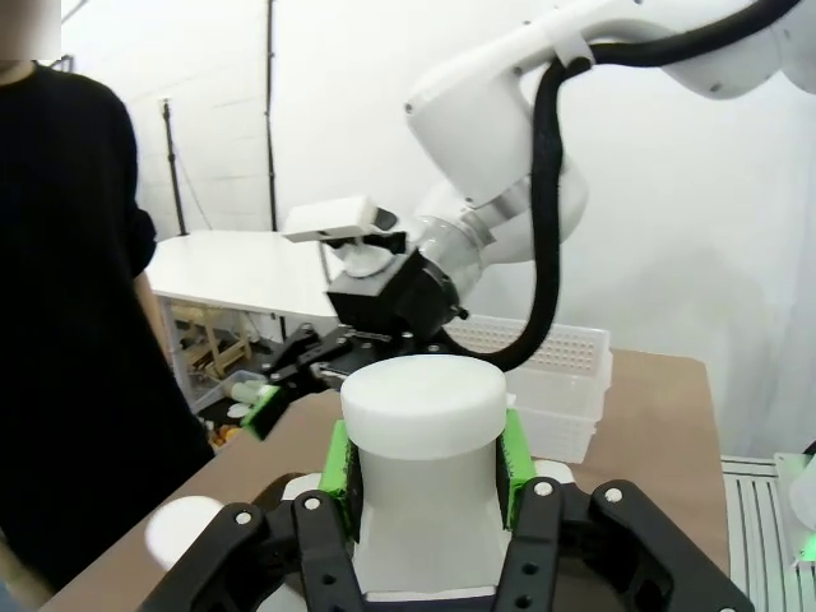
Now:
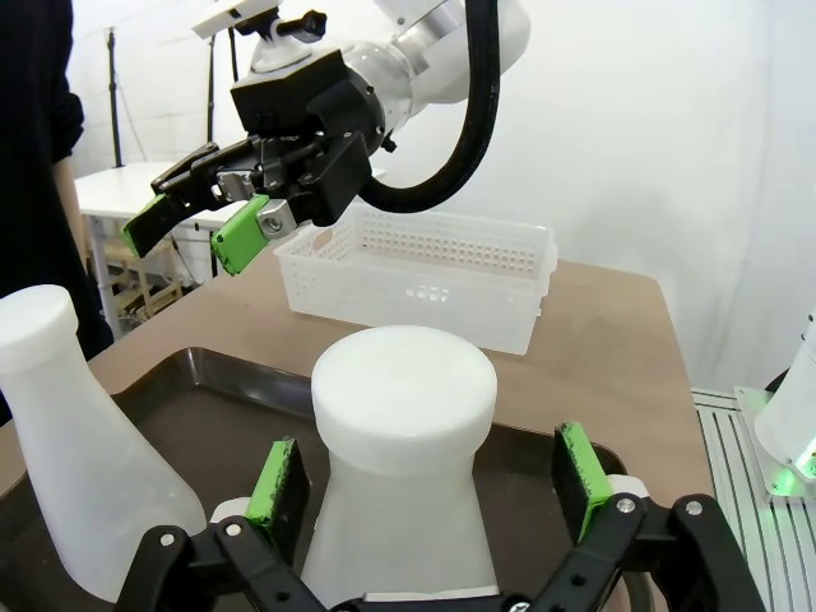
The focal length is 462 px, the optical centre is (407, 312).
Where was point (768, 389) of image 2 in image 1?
[806, 452]
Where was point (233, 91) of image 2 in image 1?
[333, 294]
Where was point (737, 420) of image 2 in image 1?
[775, 487]
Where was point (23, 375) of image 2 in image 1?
hidden
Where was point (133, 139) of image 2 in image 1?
[192, 199]
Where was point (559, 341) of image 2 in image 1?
[611, 444]
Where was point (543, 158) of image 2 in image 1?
[597, 220]
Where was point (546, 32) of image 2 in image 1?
[593, 94]
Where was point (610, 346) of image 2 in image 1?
[655, 446]
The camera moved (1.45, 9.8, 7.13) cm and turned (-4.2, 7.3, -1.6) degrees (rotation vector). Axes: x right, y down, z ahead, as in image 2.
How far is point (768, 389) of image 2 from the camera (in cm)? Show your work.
Same point in image 1: (806, 452)
Lens distortion: too large to triangulate
Estimated depth ≈ 63.5 cm
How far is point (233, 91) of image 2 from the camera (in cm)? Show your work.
Same point in image 1: (333, 294)
Lens distortion: too large to triangulate
Estimated depth ≈ 25.5 cm
